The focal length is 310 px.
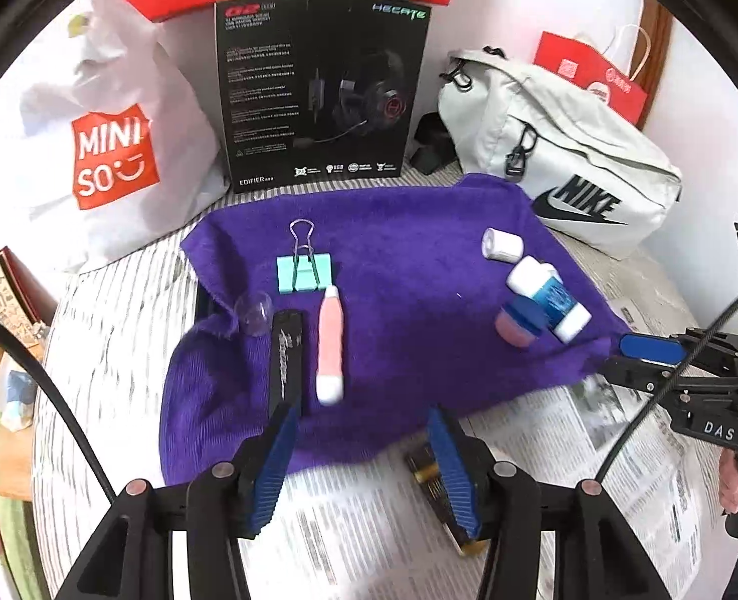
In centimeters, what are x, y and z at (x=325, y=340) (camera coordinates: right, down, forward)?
(-2.9, 2.6, 19.9)

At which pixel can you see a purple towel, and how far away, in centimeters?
[408,224], 30.0 centimeters

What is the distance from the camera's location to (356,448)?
159 mm

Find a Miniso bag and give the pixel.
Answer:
(103, 149)

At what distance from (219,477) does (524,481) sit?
0.083 metres

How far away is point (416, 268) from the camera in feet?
0.872

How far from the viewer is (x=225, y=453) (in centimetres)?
12.7

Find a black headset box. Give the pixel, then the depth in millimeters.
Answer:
(318, 89), 260 millimeters

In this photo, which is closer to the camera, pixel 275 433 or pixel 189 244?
pixel 275 433

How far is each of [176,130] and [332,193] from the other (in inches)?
6.25

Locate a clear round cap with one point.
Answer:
[254, 310]

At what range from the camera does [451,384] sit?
0.655 ft

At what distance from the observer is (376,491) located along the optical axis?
6.10 inches

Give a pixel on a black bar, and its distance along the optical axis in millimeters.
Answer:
(285, 358), 188 millimeters

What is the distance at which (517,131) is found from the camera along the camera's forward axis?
0.276 m

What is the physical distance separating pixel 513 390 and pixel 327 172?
0.304 m

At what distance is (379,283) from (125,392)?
22.2 centimetres

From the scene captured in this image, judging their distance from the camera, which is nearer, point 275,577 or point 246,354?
point 275,577

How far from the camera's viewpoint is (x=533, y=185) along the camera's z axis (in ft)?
1.013

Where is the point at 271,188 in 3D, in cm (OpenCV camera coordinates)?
(-11.4, -13.5, 33.8)

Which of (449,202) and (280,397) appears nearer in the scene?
(280,397)

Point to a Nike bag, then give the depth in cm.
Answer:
[559,154], 27.8 cm

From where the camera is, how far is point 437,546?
13.4cm
